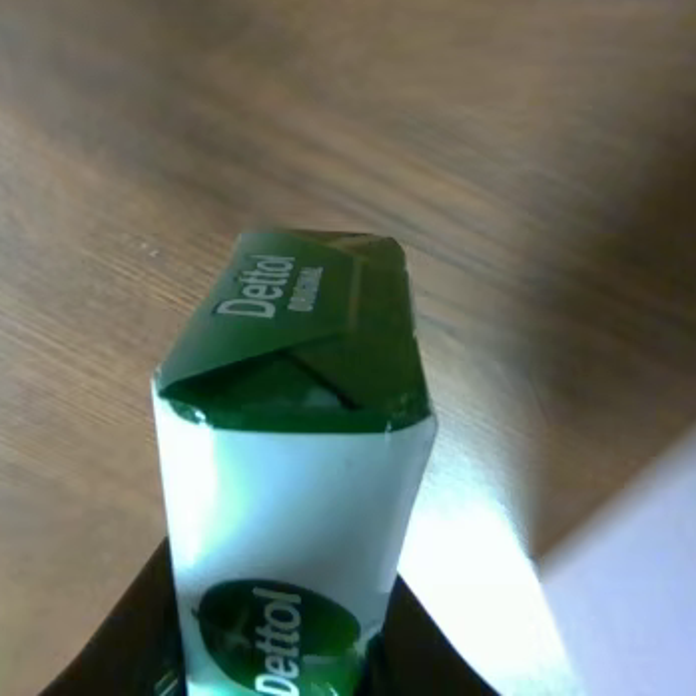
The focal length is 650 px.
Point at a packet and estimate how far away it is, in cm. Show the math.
Location: (294, 437)
Edge pixels: (160, 462), (427, 462)
Span in pixels = 427 − 160 = 267 px
Physical span ≈ 2.5 cm
Distance = focal length × physical span ÷ span in pixels = 650 × 2.5 ÷ 267 = 6.1 cm
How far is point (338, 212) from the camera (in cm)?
16.1
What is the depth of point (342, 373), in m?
0.061
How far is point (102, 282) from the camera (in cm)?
17.3
